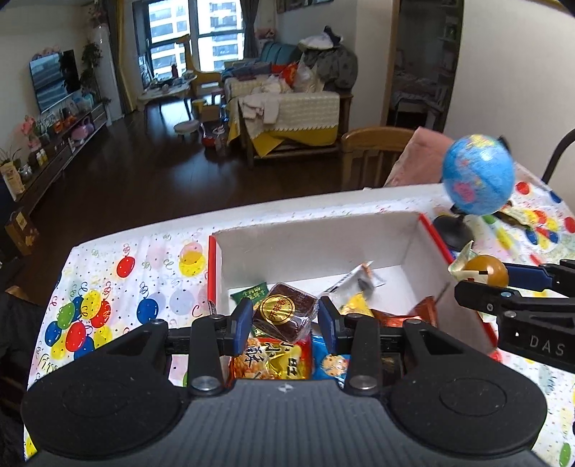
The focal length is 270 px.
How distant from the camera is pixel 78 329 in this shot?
12.11 inches

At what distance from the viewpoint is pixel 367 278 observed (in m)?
0.33

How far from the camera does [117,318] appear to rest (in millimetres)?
329

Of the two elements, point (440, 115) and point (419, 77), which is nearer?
point (440, 115)

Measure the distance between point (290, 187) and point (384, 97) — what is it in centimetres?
109.1

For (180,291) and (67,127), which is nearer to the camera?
(180,291)

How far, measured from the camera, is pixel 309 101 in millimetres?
1660

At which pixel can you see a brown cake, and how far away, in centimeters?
(284, 311), 15.0 centimeters

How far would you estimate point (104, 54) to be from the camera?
2629mm

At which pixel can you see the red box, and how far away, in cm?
[433, 235], 30.5 cm

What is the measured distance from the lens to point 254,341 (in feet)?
0.84

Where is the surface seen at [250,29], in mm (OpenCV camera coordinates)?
(-562, -3412, 3375)

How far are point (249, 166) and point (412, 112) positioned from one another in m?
2.29

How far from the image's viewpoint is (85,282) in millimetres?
372

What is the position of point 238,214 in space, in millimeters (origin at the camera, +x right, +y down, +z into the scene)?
(-86, -45, 495)

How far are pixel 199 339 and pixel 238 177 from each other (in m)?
1.98

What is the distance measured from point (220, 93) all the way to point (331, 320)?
4.09 metres

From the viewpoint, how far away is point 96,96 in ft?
9.40

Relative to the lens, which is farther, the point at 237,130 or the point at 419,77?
the point at 419,77
